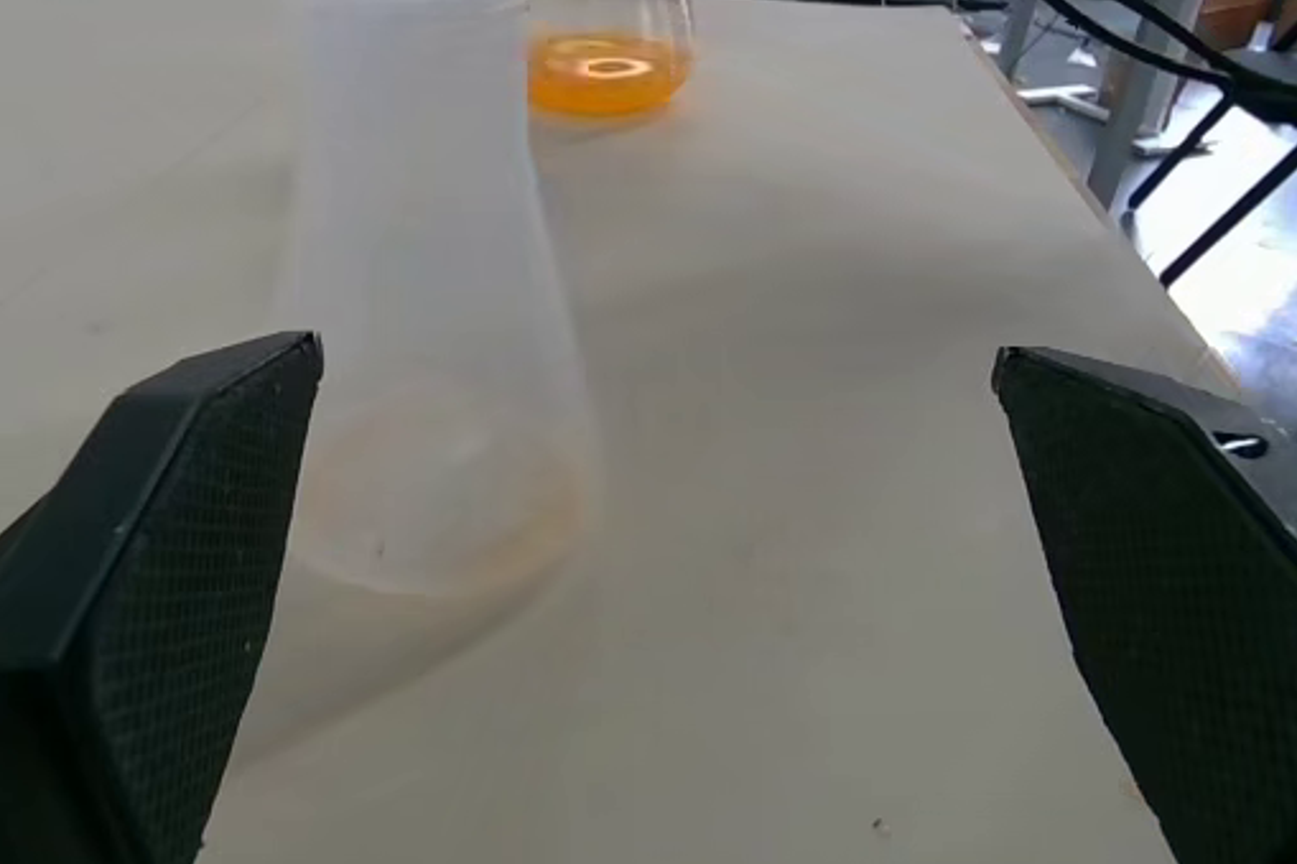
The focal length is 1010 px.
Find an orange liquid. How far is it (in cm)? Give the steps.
Pixel: (584, 75)
Endpoints: (611, 34), (611, 115)
Size in the image = 115 - 34 = 81 px
Actual size ~ 3.5 cm
Depth = focal length * actual size / size in the image = 1010 * 3.5 / 81 = 43.6 cm
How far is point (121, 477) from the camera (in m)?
0.068
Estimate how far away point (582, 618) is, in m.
0.200
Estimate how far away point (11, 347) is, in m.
0.278
